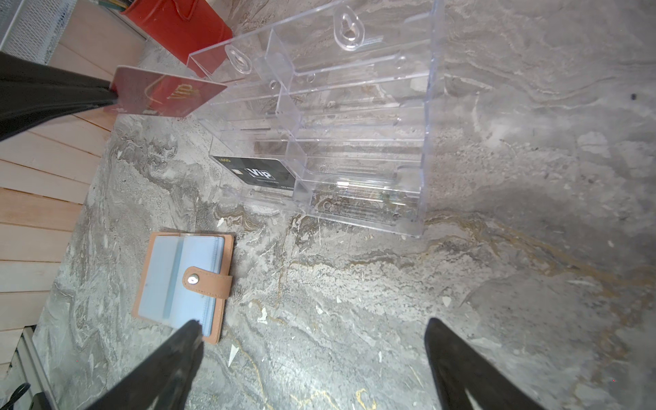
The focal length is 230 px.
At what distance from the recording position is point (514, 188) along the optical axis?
0.495 feet

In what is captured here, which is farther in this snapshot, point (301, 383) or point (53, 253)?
point (53, 253)

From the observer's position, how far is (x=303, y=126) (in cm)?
25.4

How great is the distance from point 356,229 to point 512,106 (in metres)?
0.14

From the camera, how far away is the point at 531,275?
0.14 meters

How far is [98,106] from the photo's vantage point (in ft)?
0.42

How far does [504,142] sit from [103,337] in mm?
541

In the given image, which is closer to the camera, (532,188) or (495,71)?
(532,188)

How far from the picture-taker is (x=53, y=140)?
515mm

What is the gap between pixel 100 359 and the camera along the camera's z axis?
0.34 m

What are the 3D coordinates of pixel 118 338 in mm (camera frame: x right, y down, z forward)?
(-281, 183, 327)

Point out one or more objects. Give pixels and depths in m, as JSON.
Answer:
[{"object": "red cup", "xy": [177, 25], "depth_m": 0.313}, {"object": "red card", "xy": [166, 94], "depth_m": 0.141}]

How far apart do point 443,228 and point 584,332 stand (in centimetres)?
8.1

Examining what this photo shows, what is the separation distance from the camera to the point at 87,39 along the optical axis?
51.2cm

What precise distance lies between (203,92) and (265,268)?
6.13 inches

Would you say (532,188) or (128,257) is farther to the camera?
(128,257)

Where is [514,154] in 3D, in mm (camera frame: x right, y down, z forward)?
(136, -30, 155)

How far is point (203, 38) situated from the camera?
1.109 ft
